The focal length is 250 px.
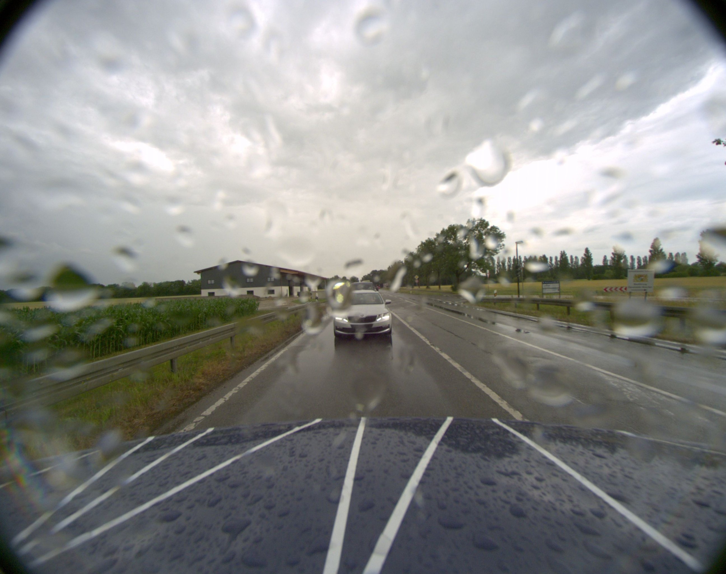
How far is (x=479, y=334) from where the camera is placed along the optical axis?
826 cm

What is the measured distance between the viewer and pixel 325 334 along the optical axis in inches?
358

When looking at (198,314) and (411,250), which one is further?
(411,250)

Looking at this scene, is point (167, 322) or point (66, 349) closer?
point (66, 349)

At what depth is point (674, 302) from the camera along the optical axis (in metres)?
16.6

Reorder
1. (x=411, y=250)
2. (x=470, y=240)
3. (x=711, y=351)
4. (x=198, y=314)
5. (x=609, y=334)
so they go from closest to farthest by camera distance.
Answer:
(x=711, y=351), (x=609, y=334), (x=198, y=314), (x=470, y=240), (x=411, y=250)

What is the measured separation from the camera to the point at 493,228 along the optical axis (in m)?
42.0

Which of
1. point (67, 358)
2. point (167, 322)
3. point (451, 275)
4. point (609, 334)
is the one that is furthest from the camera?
point (451, 275)

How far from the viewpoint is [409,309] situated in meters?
17.1

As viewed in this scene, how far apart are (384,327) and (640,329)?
885cm

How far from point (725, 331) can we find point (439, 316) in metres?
8.66

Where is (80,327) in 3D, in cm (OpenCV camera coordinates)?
(-1111, 147, 999)

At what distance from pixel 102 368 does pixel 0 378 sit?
2.73 m

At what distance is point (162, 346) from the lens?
37.0ft

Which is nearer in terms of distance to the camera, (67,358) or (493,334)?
(493,334)

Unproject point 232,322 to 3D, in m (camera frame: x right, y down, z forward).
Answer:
(-9.57, 2.34, 18.56)

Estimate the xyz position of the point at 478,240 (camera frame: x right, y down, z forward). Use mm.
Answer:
(19018, -8276, 42382)

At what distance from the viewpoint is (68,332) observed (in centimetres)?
931

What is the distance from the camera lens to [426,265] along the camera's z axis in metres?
59.1

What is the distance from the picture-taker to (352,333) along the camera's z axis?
6.85m

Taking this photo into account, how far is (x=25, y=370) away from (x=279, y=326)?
7467 mm

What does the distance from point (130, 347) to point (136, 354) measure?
180cm

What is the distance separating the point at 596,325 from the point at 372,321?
8597mm
